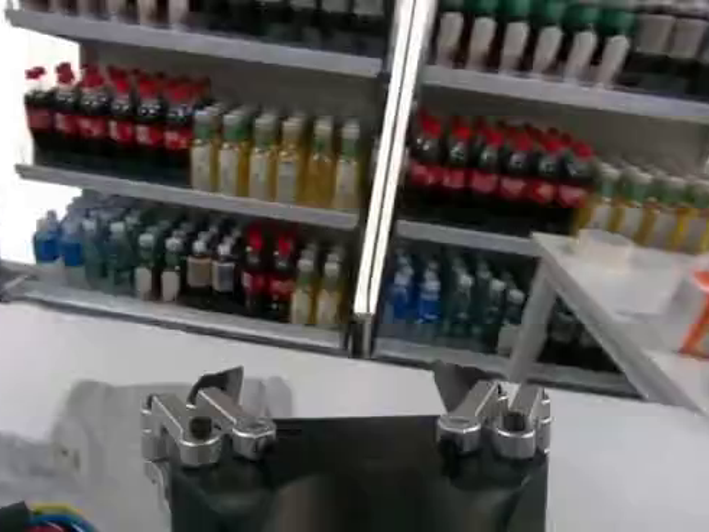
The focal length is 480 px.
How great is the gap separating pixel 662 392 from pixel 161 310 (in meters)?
1.135

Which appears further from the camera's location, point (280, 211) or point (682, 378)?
point (280, 211)

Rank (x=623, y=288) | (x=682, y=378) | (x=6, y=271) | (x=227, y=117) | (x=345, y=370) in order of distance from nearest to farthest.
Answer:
(x=345, y=370) → (x=682, y=378) → (x=623, y=288) → (x=227, y=117) → (x=6, y=271)

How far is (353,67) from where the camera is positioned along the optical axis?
3.582 ft

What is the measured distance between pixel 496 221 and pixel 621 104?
1.208ft

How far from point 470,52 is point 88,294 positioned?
1158 millimetres

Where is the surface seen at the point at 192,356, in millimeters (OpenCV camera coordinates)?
(-154, 86, 445)

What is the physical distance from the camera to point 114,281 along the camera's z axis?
4.208 ft

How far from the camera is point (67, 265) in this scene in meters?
1.268

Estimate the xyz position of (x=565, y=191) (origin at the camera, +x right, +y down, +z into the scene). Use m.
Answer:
(0.501, -0.176, 1.164)

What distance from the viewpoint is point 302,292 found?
1.268m

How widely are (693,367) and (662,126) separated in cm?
110.3

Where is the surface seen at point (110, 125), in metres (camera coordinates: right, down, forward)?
(-0.604, -0.347, 1.152)

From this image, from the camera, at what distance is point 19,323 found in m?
0.450

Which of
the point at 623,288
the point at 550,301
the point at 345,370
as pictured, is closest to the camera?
the point at 345,370

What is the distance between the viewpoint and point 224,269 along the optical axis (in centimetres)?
125.3

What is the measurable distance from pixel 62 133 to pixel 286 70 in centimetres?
63.7

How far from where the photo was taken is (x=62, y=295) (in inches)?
49.80

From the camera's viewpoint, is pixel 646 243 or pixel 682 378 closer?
pixel 682 378

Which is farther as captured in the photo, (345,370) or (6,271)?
(6,271)

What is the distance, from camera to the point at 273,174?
3.893ft

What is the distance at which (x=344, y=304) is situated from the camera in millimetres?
1301

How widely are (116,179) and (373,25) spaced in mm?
720
